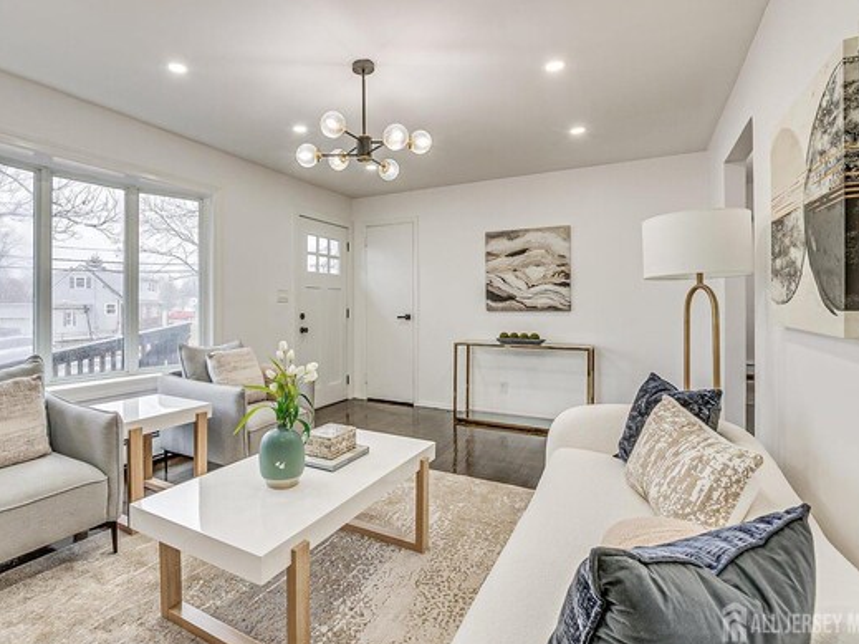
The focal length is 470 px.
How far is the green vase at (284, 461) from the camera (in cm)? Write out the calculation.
Edges: (280, 426), (280, 489)
Physical size ≈ 23.7 cm
Apparent size = 489 - 426 = 63 px
Depth = focal length · physical size / apparent size = 470 · 23.7 / 63 = 176.8 cm
